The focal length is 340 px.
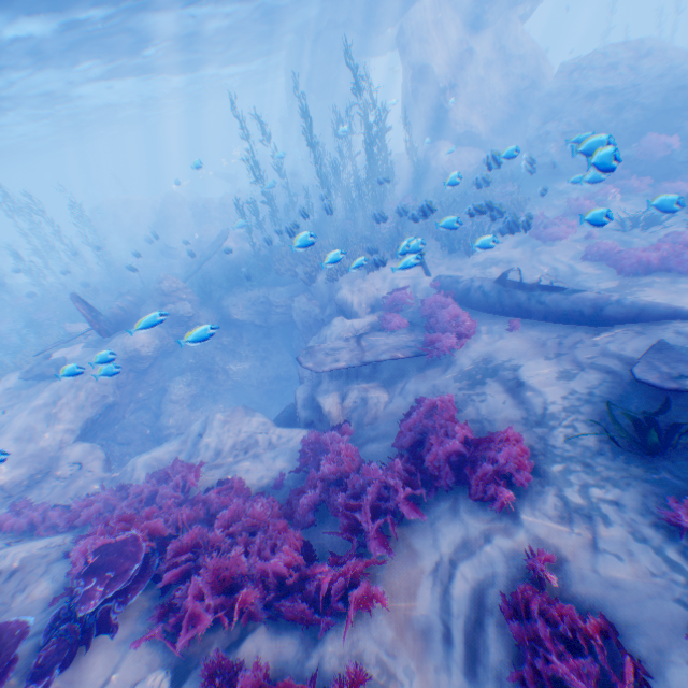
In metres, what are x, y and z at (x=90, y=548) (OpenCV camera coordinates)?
(-3.86, 3.12, 5.24)

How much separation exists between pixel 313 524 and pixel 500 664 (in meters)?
3.36

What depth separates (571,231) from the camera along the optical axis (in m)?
13.6

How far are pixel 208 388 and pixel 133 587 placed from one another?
1291 centimetres

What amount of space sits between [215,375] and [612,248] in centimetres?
1714

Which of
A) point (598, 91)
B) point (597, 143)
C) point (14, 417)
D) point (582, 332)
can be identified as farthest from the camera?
point (598, 91)

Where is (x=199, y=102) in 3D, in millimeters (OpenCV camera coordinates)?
(-20214, -33741, 48094)

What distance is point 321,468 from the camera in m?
6.81

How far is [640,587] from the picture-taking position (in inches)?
141

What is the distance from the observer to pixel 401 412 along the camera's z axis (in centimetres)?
851

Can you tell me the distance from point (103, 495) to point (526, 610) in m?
8.97

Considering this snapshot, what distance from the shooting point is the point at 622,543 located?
12.8ft

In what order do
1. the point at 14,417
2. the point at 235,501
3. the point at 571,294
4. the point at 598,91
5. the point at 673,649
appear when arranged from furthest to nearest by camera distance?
the point at 598,91 → the point at 14,417 → the point at 571,294 → the point at 235,501 → the point at 673,649

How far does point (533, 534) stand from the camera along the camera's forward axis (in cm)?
433

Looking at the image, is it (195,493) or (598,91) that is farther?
(598,91)

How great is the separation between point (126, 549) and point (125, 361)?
11.2 metres

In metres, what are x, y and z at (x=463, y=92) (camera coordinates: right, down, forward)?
(7.28, -15.24, 20.89)

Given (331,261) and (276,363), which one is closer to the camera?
(331,261)

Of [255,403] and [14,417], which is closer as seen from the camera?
[14,417]

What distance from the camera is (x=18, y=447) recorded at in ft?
34.8

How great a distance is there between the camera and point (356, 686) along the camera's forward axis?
3.51m

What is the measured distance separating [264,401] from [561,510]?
1621 cm

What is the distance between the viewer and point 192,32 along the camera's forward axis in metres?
21.4
